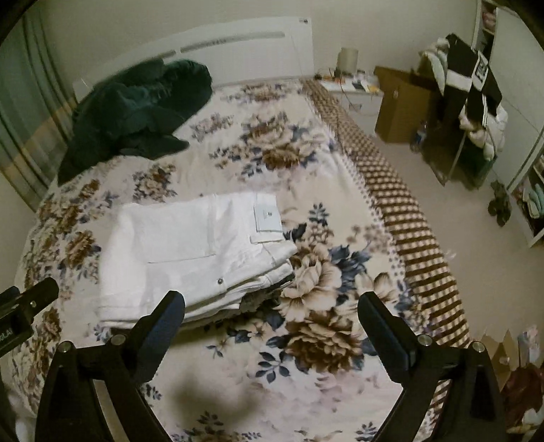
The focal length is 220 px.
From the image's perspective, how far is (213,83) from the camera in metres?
1.24

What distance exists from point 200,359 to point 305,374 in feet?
0.64

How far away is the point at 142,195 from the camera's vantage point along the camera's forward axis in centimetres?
61.7

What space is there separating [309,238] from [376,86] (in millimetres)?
1599

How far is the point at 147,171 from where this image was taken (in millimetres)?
687

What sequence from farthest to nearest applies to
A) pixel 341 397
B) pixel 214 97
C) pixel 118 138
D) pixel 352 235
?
pixel 214 97 → pixel 118 138 → pixel 352 235 → pixel 341 397

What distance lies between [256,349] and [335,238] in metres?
0.29

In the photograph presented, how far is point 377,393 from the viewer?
27.7cm

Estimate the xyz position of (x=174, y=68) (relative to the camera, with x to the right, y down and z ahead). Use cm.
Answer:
(-57.9, -92.8, 98.5)

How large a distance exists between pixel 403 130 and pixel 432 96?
0.41 meters

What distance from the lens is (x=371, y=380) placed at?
0.29 m

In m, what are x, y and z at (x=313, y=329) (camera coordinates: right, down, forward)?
(0.076, 0.199, 0.363)

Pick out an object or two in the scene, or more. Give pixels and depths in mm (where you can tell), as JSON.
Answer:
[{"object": "pants", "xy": [197, 253]}, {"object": "cardboard box", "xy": [400, 104], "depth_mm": 1241}]

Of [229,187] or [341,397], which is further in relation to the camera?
[229,187]

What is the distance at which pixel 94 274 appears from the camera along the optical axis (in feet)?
1.46

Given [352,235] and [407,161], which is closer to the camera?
[352,235]

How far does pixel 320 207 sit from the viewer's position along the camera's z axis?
534mm

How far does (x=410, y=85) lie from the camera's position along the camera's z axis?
109.2 cm
